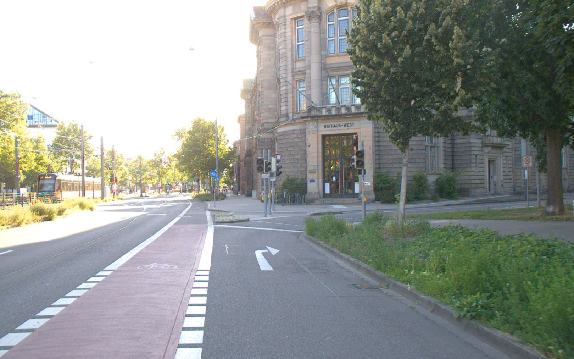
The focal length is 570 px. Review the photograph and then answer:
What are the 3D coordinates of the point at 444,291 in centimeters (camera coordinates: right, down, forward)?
(214, 145, 784)

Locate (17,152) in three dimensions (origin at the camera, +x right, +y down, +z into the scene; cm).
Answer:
(-3089, -300, 6510)

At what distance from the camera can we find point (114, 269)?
11.3 meters

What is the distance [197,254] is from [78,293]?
5521 mm

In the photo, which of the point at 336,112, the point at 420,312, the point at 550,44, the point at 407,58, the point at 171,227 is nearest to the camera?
the point at 420,312

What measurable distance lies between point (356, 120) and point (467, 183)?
12.2m

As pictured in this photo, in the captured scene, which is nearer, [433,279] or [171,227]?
[433,279]

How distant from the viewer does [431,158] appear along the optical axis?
4866 centimetres

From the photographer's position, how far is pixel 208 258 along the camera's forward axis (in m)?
13.3

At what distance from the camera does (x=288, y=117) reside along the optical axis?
5098 centimetres

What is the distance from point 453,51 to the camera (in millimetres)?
14520

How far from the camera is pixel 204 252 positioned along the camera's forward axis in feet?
47.7

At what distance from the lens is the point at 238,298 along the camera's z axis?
8.26m

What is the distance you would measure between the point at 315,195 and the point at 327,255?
110ft

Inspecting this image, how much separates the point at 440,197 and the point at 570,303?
44.4 meters

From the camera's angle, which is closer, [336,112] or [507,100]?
[507,100]

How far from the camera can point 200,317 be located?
6992 millimetres

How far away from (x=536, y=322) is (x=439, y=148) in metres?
45.2

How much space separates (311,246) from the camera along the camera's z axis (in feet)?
53.6

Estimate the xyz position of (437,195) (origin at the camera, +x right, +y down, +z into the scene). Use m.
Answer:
(12.14, 1.22, 46.44)

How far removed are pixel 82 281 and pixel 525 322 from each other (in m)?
7.18

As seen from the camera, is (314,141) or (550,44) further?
(314,141)

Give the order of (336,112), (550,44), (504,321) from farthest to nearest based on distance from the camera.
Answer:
(336,112), (550,44), (504,321)
